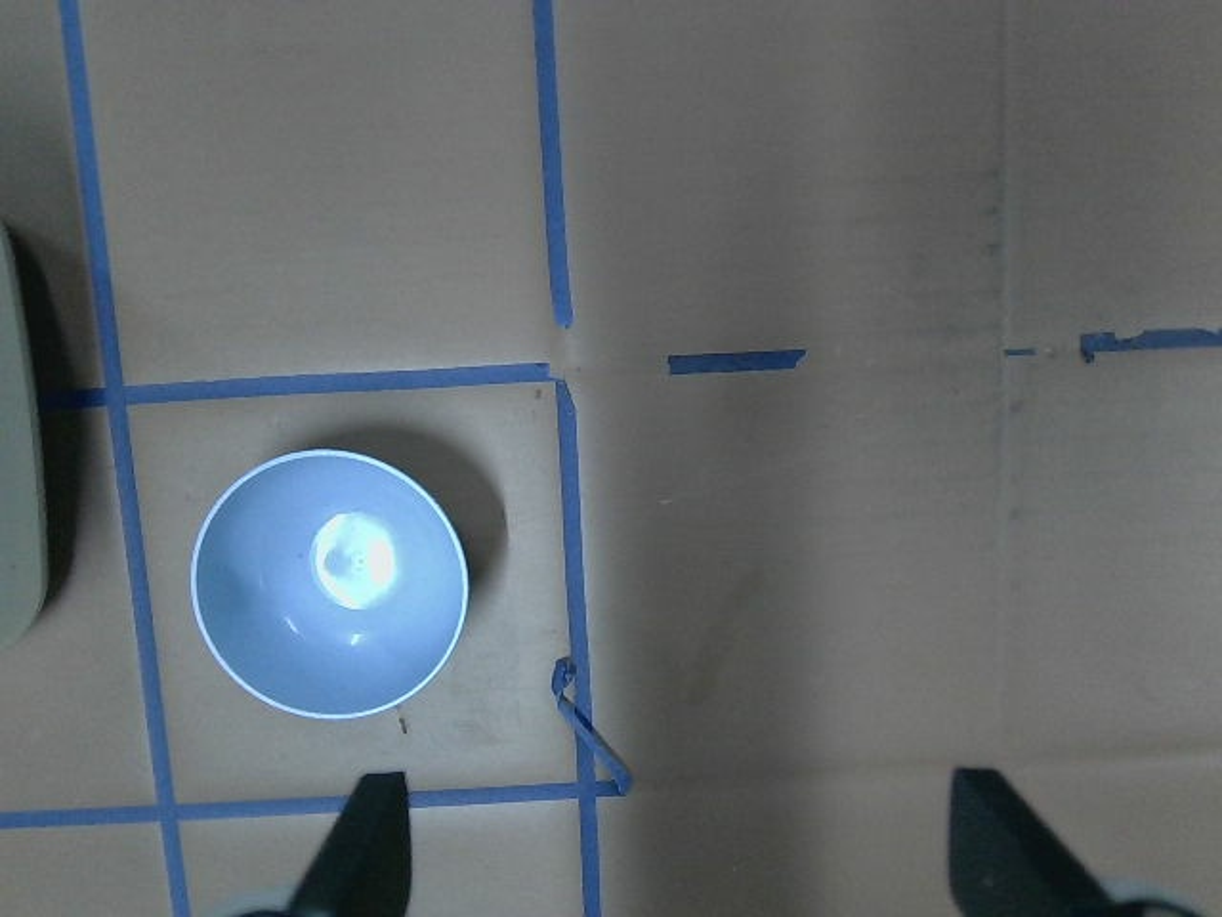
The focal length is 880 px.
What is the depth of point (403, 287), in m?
0.47
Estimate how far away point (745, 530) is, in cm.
48.6
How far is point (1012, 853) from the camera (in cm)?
12.3
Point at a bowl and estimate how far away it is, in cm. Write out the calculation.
Position in the image: (329, 568)
Edge pixels: (231, 487), (426, 683)
Span in the image = √((426 - 231)² + (683 - 487)²) = 276 px
True span ≈ 13.7 cm
Distance = focal length × true span / span in the image = 880 × 13.7 / 276 = 43.7 cm
